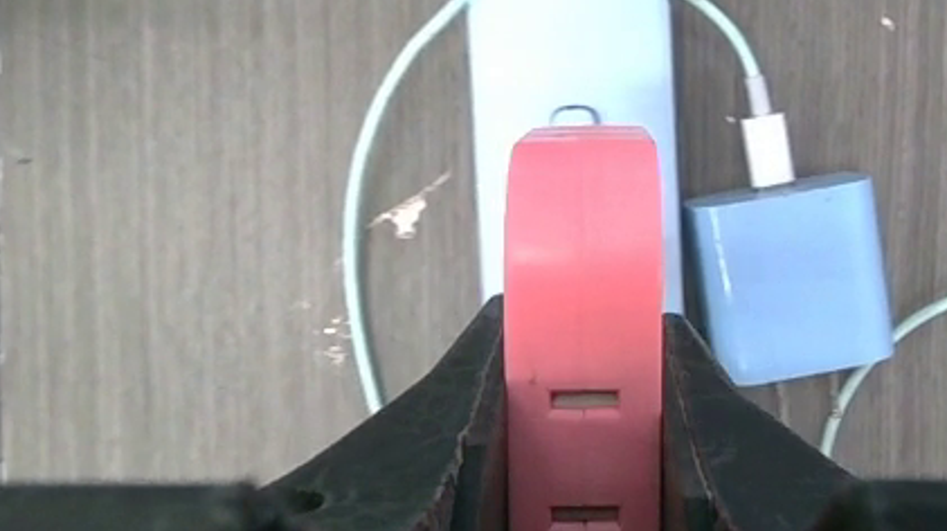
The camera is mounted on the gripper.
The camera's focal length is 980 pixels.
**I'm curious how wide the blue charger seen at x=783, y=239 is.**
4.1 centimeters

